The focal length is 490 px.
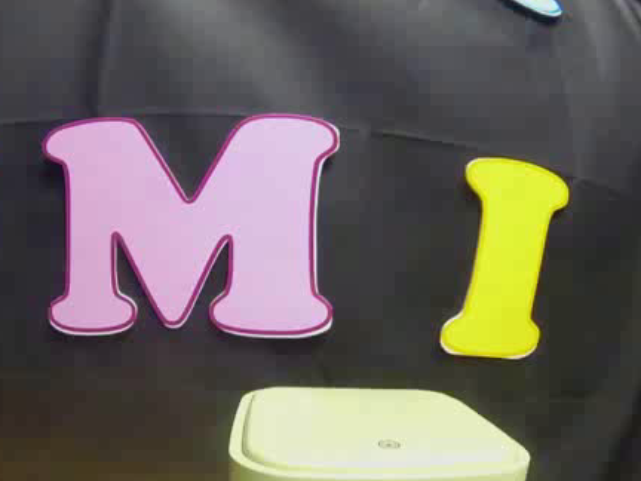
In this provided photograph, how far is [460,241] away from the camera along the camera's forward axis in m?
0.59

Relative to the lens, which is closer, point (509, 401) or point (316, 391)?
point (316, 391)

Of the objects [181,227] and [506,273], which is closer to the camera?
[181,227]

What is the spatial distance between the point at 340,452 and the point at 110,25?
0.60m

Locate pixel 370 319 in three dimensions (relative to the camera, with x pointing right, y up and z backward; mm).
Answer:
(63, -108, -585)

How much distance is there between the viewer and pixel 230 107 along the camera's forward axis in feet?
1.79

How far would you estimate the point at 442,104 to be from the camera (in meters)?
0.58

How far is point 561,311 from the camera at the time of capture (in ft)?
2.06

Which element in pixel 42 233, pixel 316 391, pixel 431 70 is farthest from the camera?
pixel 431 70

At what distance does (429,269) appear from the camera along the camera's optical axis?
0.59 meters

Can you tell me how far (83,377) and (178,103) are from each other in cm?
41.1

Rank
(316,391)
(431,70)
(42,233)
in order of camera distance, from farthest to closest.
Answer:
(431,70) → (42,233) → (316,391)

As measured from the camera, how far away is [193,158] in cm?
53.9

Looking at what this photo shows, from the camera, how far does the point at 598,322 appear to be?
0.64 m

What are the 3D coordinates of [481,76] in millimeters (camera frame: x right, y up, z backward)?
(225, 264, -592)

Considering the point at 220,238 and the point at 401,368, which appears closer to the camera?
the point at 220,238

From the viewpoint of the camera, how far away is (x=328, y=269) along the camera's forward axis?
0.57 meters

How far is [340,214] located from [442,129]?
186 mm

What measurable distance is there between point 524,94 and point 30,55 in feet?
2.10

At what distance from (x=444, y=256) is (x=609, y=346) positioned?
34.1cm

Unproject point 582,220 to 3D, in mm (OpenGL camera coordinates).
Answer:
(379, 61, -622)

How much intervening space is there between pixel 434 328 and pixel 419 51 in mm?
412

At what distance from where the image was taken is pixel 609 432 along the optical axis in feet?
2.15
